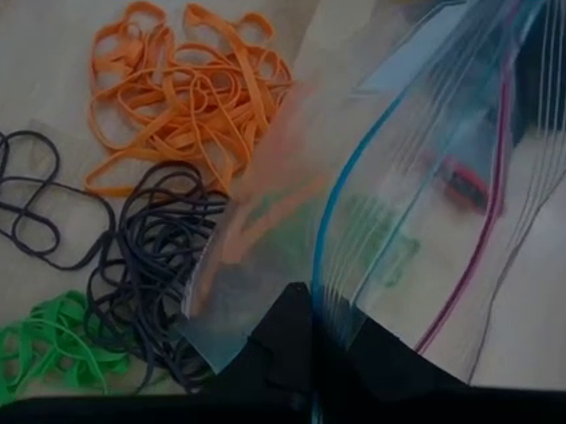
<question>How far does the camera sit from the spot at x=72, y=206, in centimetres? Format: JSON</question>
<answer>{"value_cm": 23.7}</answer>
<question>Does the spot at x=565, y=194 sit beyond the 60 cm mark from the camera? Format: JSON</question>
<answer>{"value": false}</answer>
<question>How far does the camera sit from the spot at x=395, y=244, in centimetres? Format: JSON</question>
<answer>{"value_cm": 31.4}</answer>
<question>How far does the spot at x=175, y=344 sit from the spot at x=565, y=194, in centimetres? Format: JSON</question>
<answer>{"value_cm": 36.4}</answer>
